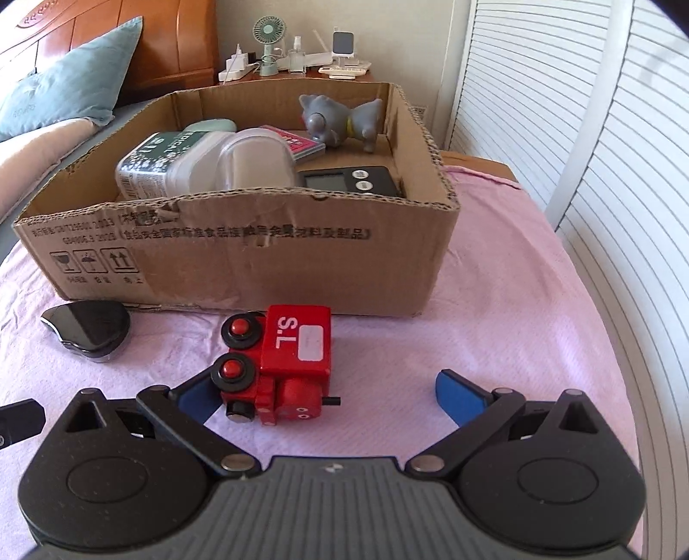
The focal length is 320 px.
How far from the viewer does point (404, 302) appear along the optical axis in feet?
0.53

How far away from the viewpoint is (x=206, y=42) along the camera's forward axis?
2.312 feet

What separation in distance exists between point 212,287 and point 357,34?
115.0 centimetres

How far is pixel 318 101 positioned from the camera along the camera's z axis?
24.4cm

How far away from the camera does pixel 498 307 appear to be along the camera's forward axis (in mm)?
184

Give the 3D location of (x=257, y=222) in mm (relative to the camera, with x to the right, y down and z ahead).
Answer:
(-31, -30, 125)

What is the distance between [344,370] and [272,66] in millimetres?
1011

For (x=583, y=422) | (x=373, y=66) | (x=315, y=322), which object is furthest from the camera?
(x=373, y=66)

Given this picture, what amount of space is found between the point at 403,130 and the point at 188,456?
0.25 metres

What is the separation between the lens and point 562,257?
0.720ft

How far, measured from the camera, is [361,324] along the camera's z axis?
6.86 inches

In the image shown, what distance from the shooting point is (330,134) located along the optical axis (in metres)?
0.26

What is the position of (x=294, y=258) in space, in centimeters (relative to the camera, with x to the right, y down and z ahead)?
(-1.7, -1.6, 14.0)

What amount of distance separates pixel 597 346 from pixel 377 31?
1171 mm

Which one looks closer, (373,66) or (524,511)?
(524,511)

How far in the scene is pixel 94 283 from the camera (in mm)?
158

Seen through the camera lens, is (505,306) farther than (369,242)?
Yes

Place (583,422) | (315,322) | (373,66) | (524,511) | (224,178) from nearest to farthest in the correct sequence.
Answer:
1. (524,511)
2. (583,422)
3. (315,322)
4. (224,178)
5. (373,66)

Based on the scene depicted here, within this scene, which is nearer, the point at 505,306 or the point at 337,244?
the point at 337,244

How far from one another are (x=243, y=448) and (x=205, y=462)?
3.32 inches

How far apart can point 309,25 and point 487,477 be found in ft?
4.08

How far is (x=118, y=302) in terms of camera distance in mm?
167

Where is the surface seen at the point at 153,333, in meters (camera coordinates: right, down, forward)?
(-0.106, 0.022, 0.167)
